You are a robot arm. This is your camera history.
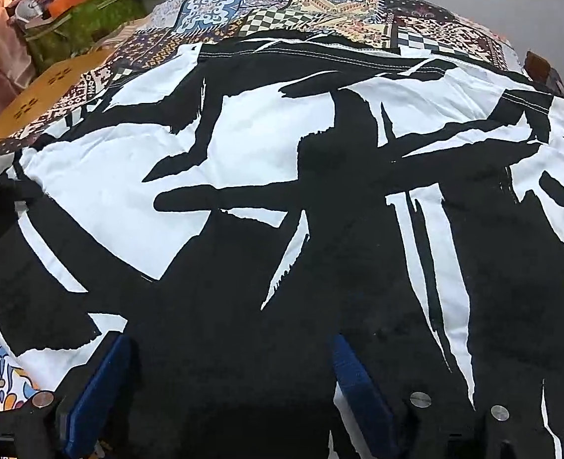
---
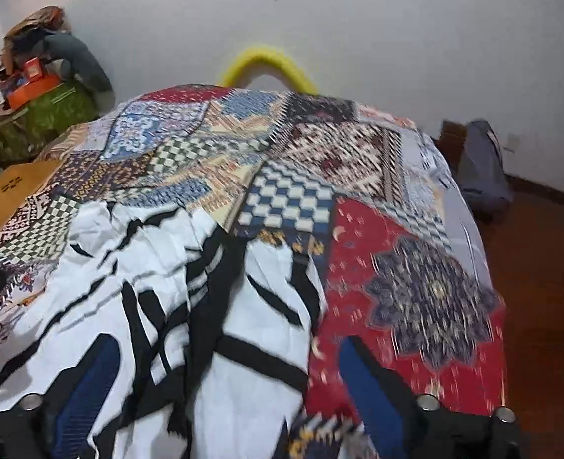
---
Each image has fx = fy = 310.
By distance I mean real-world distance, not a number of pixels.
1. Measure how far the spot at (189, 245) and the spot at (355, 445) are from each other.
19.5 centimeters.
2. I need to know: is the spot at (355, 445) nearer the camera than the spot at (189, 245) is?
Yes.
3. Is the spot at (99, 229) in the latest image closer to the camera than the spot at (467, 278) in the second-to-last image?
No.
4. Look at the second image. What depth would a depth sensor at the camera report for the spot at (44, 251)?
35.7 centimeters.
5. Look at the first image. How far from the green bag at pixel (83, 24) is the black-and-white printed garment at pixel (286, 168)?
151.0 centimeters.
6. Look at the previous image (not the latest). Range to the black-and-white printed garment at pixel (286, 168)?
14.5 centimeters.
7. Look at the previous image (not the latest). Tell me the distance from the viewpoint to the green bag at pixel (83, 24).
95.6 centimeters.
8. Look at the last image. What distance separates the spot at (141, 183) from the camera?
46.2 centimeters.
